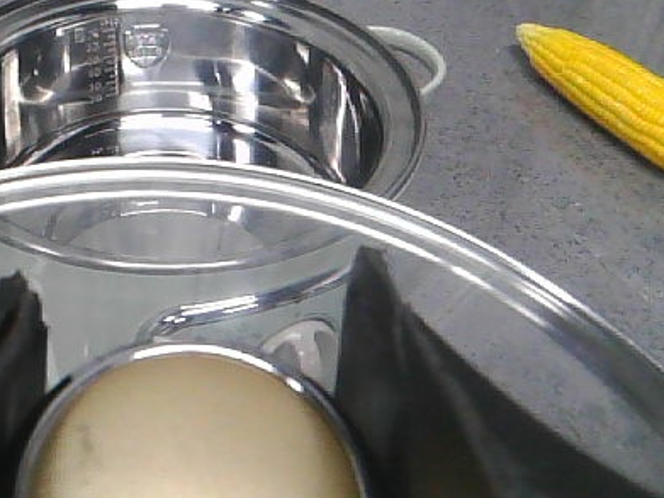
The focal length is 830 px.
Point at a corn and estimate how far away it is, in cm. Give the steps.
Position in the image: (652, 114)
Edges: (598, 121), (637, 63)
Size in pixels = √((637 - 598)² + (121 - 63)²) = 70 px
Physical size ≈ 4.8 cm
Distance from the camera = focal length · physical size / size in pixels = 830 · 4.8 / 70 = 56.9 cm
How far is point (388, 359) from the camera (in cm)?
10.7
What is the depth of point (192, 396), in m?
0.10
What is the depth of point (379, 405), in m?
0.11
